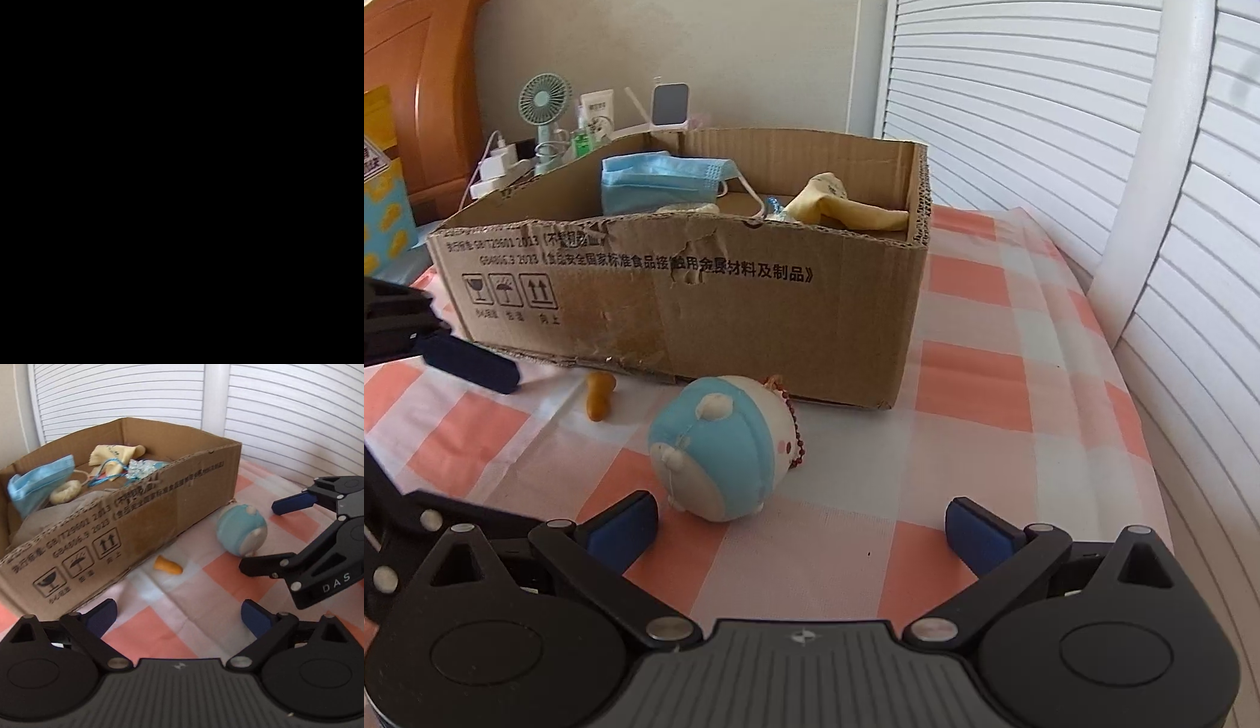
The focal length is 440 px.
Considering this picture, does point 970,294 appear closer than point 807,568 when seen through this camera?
No

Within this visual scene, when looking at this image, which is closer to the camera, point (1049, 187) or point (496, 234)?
point (496, 234)

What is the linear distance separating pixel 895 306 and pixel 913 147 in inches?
9.76

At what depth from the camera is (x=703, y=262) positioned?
155 millimetres

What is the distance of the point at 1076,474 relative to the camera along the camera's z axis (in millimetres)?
163

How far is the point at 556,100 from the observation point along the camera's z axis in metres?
0.612

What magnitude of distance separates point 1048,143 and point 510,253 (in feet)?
1.587

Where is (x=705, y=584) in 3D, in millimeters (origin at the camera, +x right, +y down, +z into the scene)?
(-34, 70, 128)

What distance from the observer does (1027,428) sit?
18.3 cm

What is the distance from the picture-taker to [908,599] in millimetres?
125

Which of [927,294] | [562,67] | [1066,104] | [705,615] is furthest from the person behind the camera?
[562,67]

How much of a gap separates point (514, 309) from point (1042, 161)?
1.614ft

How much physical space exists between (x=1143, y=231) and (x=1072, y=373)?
14.5 centimetres

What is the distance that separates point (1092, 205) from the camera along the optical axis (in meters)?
0.342

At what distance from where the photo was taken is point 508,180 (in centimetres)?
66.0

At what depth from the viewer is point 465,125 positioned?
576mm

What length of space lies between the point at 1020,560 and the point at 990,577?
1.0 centimetres

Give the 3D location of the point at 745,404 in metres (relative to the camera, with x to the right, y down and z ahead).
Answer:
(-0.020, 0.012, 0.129)

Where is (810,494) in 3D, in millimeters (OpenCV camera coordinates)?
(0, 47, 157)

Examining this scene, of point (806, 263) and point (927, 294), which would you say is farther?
point (927, 294)

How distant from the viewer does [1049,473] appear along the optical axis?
6.45 inches

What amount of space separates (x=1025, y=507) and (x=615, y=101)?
1.016 meters

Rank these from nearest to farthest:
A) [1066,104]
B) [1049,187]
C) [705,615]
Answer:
1. [705,615]
2. [1066,104]
3. [1049,187]
